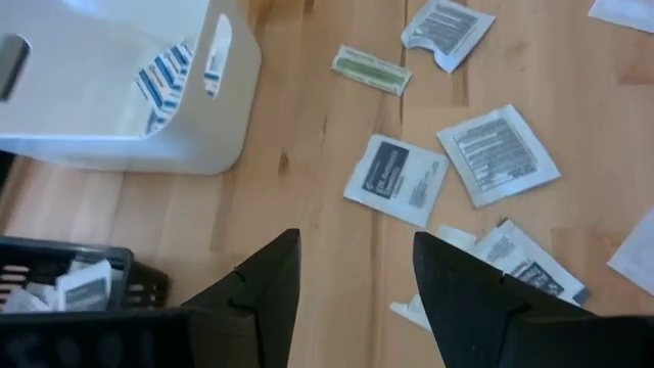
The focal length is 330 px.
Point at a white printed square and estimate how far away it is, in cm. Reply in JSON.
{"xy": [396, 179], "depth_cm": 21.7}
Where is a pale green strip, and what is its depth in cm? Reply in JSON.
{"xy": [372, 70], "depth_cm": 24.8}
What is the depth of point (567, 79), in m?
0.212
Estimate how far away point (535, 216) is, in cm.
19.3
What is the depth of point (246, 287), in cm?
6.7
